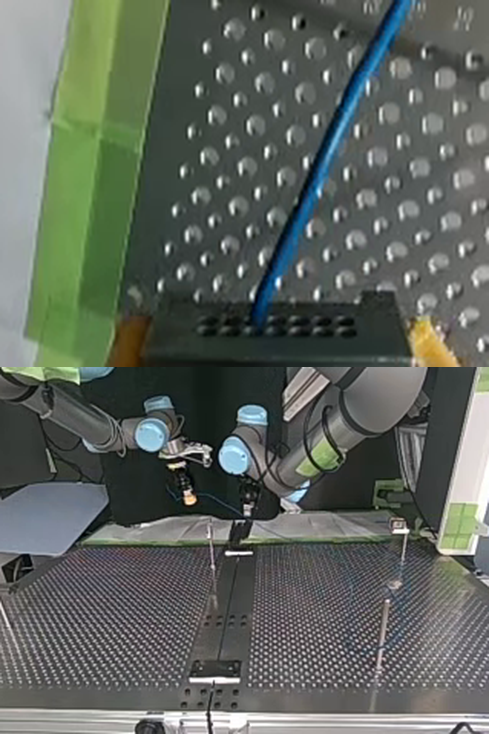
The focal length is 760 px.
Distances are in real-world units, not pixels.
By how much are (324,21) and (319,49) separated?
0.041 ft

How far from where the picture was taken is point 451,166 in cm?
34.4

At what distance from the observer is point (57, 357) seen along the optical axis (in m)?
0.416

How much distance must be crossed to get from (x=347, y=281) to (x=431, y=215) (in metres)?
0.052

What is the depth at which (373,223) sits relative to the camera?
1.174 ft

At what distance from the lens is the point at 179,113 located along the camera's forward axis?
14.88 inches

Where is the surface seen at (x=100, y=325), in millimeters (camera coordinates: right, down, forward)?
(-77, 75, 406)

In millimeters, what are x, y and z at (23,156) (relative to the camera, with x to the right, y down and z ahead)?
(-115, -14, 406)

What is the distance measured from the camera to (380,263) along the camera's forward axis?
359 millimetres

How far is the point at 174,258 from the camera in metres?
0.389

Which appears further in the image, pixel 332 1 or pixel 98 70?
pixel 98 70

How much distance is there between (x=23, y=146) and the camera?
1.329 ft

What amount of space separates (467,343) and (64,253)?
0.687 ft

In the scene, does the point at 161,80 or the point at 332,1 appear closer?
the point at 332,1

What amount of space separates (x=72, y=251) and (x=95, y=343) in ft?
0.167

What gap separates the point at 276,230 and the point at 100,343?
0.384ft

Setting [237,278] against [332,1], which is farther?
[237,278]

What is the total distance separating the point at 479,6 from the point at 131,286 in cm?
21.6

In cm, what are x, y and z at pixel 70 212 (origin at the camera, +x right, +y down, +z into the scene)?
(-9.1, 1.5, 40.2)

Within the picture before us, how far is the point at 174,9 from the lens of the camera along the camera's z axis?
37.2cm

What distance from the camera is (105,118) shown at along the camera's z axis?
1.278 feet
